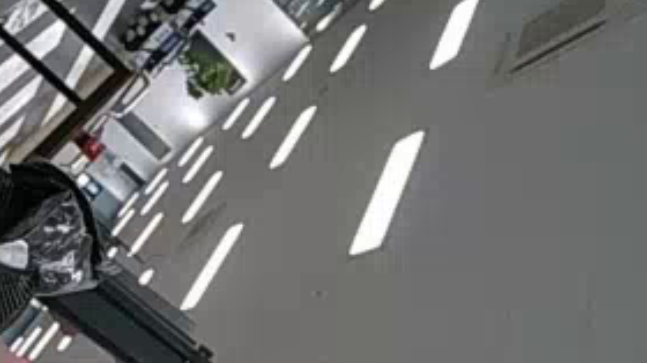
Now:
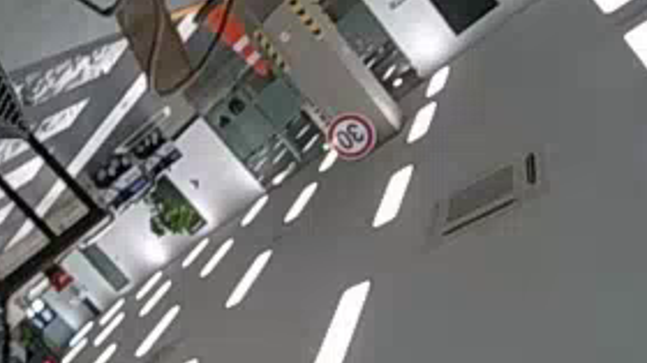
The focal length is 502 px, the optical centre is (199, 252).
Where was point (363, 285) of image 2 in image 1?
[416, 136]
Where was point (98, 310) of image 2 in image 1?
[142, 181]
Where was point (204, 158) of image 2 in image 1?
[240, 7]
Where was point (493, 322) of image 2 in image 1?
[563, 166]
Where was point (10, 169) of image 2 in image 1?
[31, 37]
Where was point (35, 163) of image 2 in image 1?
[57, 27]
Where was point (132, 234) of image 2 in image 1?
[170, 100]
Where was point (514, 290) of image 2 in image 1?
[591, 128]
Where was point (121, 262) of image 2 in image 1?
[161, 130]
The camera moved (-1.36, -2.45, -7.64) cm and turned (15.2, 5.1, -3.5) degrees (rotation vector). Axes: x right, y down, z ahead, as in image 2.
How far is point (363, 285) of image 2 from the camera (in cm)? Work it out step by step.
Same point in image 1: (416, 136)
Lens distortion: small
Corrected for the turn = (416, 136) rotated by (-15.2, -5.1, 3.5) degrees = (363, 284)
Parallax in y = 284 - 285 = -1 px, too small to triangulate
Depth ≈ 428.0 cm
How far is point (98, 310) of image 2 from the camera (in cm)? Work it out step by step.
Same point in image 1: (142, 181)
Lens distortion: small
Corrected for the turn = (142, 181) rotated by (-15.2, -5.1, 3.5) degrees = (97, 310)
Parallax in x = 97 - 98 = -1 px, too small to triangulate
Depth ≈ 1068.6 cm
